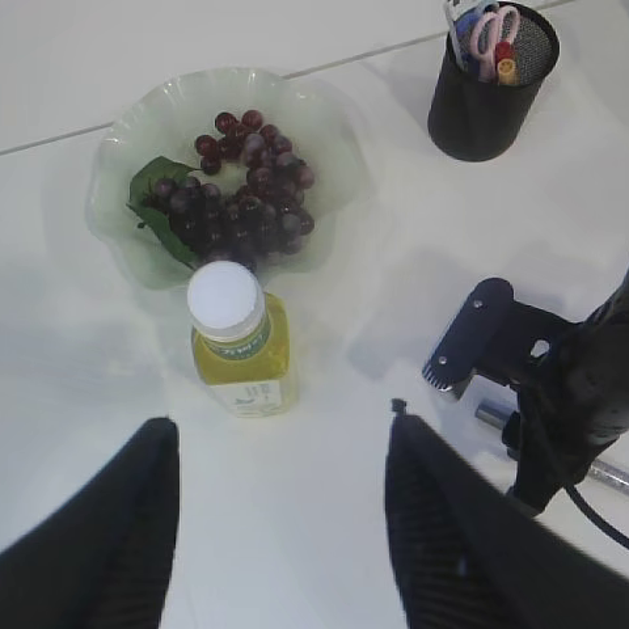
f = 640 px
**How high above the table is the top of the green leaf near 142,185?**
6cm

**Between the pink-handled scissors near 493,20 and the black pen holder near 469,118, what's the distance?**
7cm

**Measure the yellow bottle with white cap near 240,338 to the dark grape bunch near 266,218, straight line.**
18cm

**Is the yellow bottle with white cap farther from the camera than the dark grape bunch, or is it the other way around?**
the dark grape bunch

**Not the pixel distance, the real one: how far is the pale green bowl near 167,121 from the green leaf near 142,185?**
8cm

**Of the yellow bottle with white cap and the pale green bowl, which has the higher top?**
the yellow bottle with white cap

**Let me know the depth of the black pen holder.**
53cm

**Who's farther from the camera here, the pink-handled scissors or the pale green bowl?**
the pale green bowl

